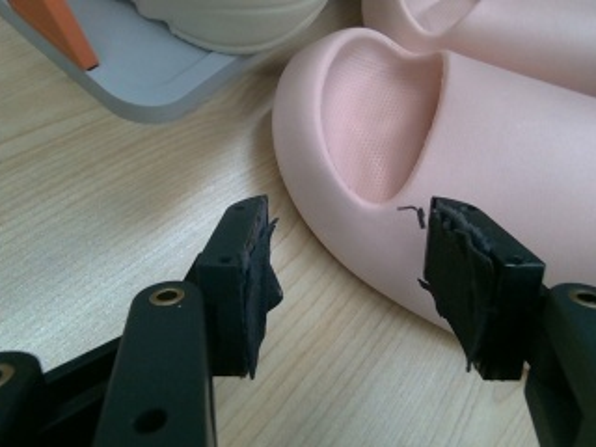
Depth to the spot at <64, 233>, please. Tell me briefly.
Depth: 14.6 cm.

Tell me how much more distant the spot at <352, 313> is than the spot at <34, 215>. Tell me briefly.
Roughly 2.4 cm.

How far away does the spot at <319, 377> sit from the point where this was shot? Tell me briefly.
Somewhere near 15.6 cm.

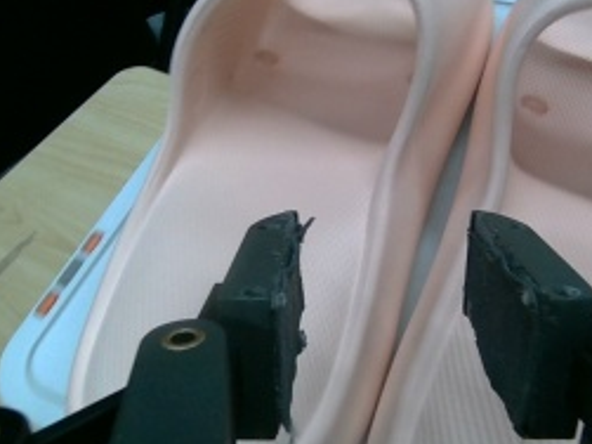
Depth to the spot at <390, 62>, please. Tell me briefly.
Depth: 21.0 cm.

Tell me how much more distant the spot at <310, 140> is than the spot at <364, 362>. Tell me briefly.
Roughly 6.6 cm.

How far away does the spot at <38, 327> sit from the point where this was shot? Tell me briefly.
Somewhere near 18.5 cm.

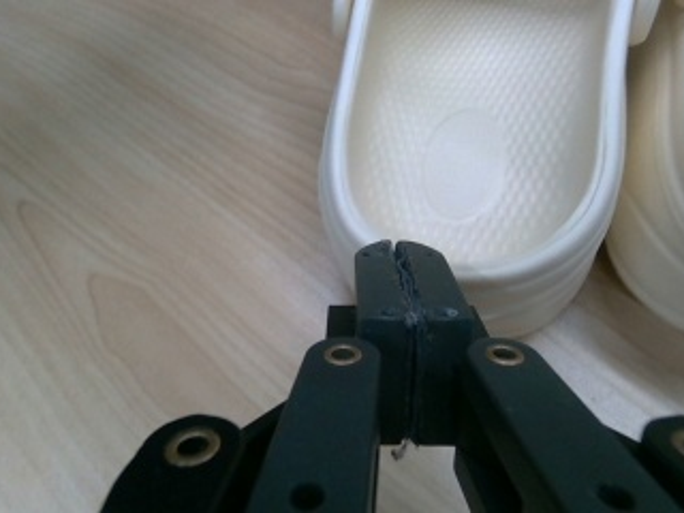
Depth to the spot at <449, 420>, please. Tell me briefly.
Depth: 7.7 cm.

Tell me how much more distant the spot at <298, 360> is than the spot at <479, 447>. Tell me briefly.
Roughly 8.6 cm.

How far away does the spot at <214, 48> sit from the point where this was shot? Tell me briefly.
Somewhere near 23.8 cm.

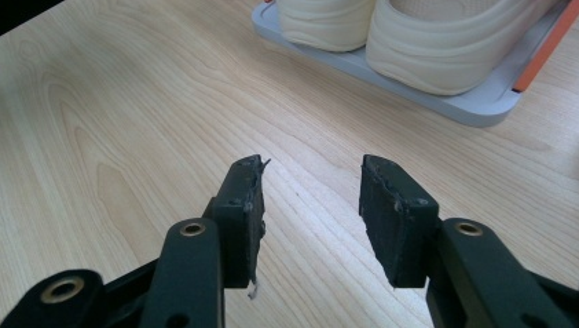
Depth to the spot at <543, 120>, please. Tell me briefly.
Depth: 19.5 cm.

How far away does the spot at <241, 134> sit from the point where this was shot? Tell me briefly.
Somewhere near 23.3 cm.

